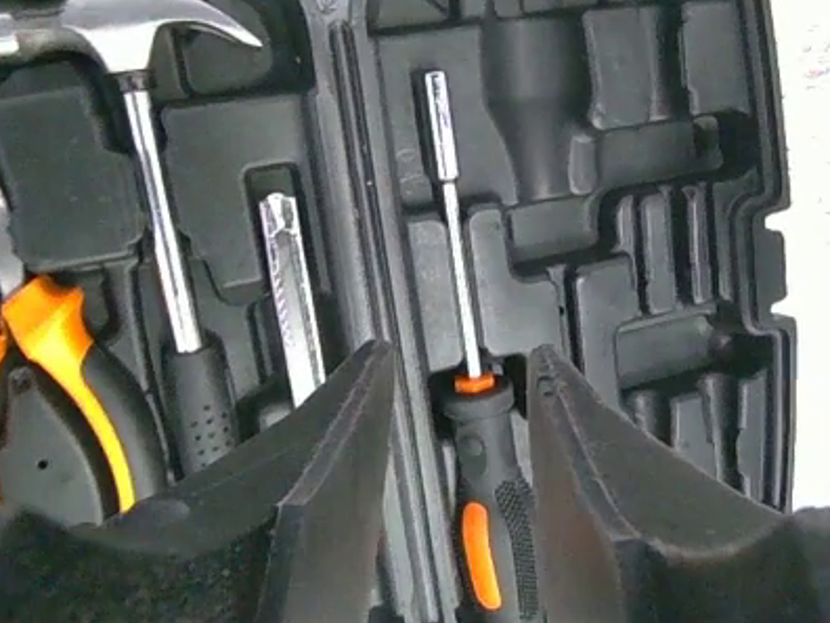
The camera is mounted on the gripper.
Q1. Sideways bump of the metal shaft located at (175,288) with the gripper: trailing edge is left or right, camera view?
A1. Right.

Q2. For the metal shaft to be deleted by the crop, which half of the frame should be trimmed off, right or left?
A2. Left.

